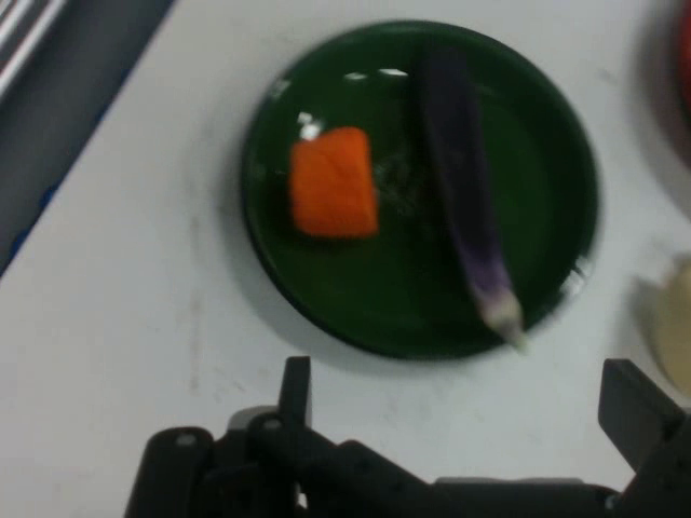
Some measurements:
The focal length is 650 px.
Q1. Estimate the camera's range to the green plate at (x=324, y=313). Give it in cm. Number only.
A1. 37.4

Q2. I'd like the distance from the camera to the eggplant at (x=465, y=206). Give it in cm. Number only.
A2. 37.4

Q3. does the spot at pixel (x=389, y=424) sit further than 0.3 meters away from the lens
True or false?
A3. True

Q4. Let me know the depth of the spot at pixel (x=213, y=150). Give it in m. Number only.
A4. 0.416

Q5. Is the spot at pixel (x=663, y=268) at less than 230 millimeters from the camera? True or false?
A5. False

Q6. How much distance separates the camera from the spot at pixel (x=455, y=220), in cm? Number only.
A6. 37.3

